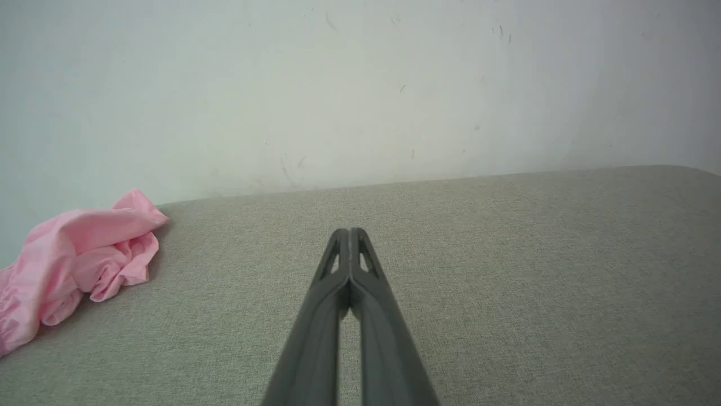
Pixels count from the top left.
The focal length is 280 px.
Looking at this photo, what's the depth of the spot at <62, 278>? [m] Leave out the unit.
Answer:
0.242
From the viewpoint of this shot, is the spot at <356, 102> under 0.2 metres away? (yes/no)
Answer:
no
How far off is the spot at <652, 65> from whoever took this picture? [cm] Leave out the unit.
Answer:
49.7
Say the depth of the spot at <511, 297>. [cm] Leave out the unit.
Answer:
24.1
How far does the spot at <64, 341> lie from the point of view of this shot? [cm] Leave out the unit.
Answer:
24.9
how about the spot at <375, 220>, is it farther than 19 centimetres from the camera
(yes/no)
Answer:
yes
